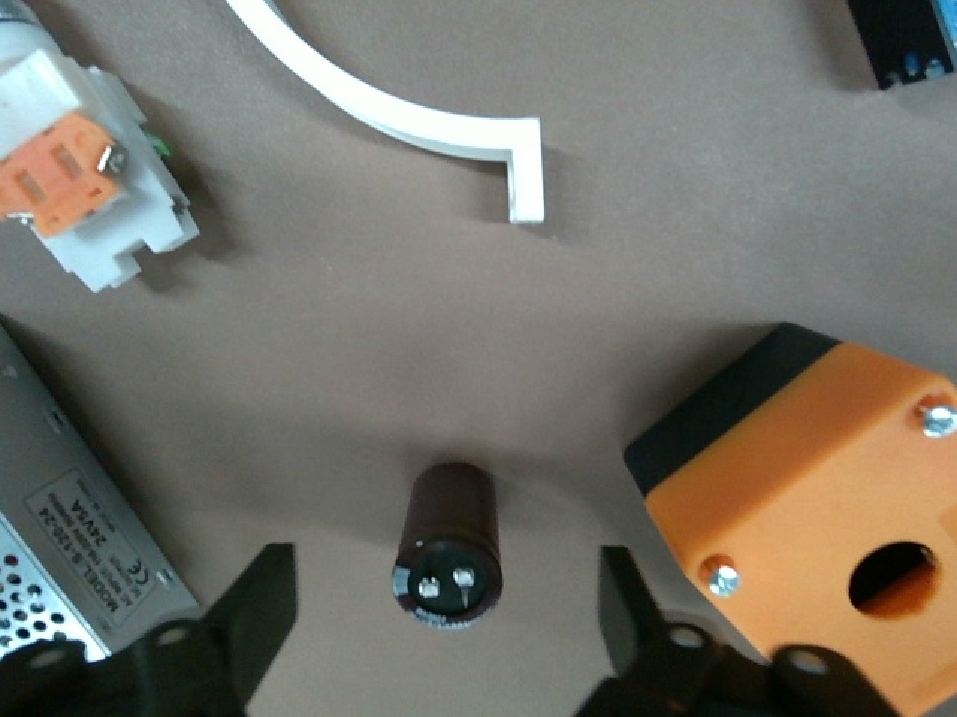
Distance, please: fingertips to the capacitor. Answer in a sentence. It measures 14 millimeters.
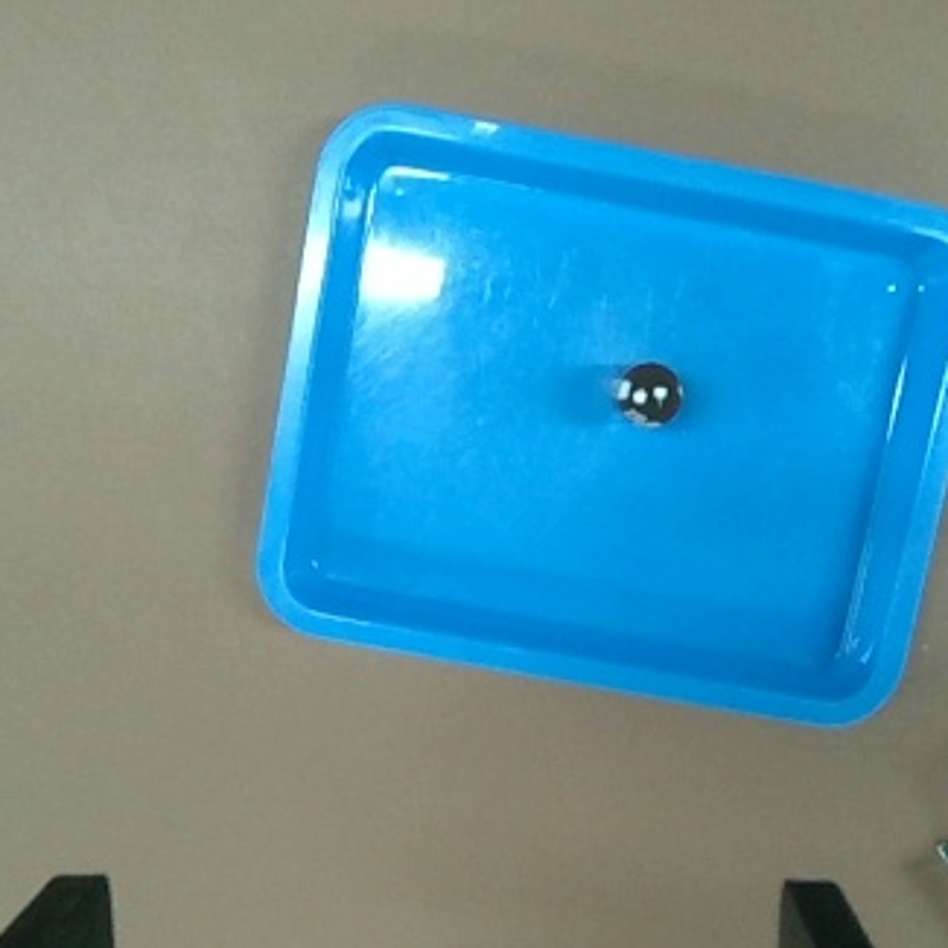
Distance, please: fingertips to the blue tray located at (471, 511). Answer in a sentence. It measures 434 millimeters.
